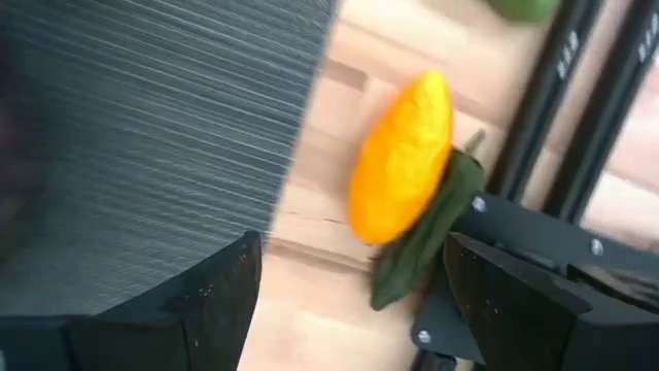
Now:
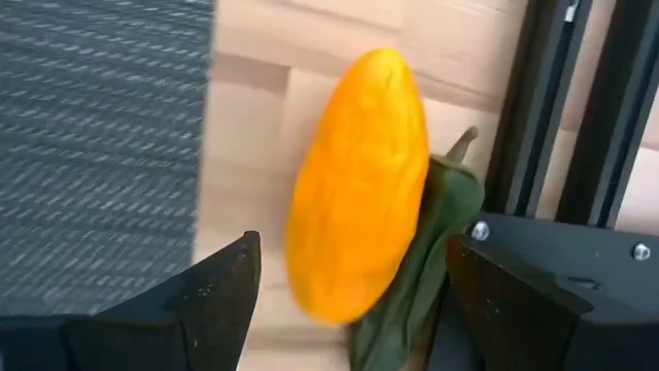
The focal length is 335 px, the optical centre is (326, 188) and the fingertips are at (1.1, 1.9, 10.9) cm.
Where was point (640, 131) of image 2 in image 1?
[605, 158]
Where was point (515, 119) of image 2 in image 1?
[515, 135]
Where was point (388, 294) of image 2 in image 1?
[408, 237]
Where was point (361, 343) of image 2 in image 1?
[382, 273]
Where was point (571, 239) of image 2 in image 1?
[544, 225]
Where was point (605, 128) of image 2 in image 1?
[579, 153]
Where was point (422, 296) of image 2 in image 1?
[431, 244]
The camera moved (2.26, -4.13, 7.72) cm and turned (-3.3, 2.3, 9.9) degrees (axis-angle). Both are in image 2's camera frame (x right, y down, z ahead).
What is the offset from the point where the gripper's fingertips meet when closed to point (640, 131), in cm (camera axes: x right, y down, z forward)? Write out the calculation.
Same point in image 1: (605, 158)
Lens distortion: small
Corrected for the turn = (605, 158) rotated by (3.3, -2.3, -9.9) degrees = (575, 94)
Disparity in x = 575 − 640 = -65 px
Pixels from centre = 575 − 326 = 249 px
Depth = (focal length × move right − pixels from centre × move ahead) / disparity = (335 × 2.26 − 249 × 7.72) / (-65) = (757.1 − 1922.28) / (-65) = -1165.18 / (-65) = 17.9 cm
Right of the camera ≈ 17.0 cm
Down from the camera ≈ -3.1 cm
From the fingertips = (right, down, depth) − fingertips = (17.0, -3.1, 17.9) − (1.1, 1.9, 10.9) = (15.9, -5.0, 7.0) cm
Between the fingers? no
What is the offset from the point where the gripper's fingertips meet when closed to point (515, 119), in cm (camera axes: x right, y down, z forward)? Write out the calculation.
Same point in image 1: (515, 135)
Lens distortion: small
Corrected for the turn = (515, 135) rotated by (3.3, -2.3, -9.9) degrees = (487, 86)
Disparity in y = 86 − 119 = -33 px
Pixels from centre = 86 − 188 = -102 px
Depth = (focal length × move down − pixels from centre × move ahead) / disparity = (335 × (-4.13) − (-102) × 7.72) / (-33) = (-1383.55 − (-787.44)) / (-33) = -596.11 / (-33) = 18.1 cm
Right of the camera ≈ 10.4 cm
Down from the camera ≈ -3.8 cm
From the fingertips = (right, down, depth) − fingertips = (10.4, -3.8, 18.1) − (1.1, 1.9, 10.9) = (9.3, -5.7, 7.2) cm
Between the fingers? no
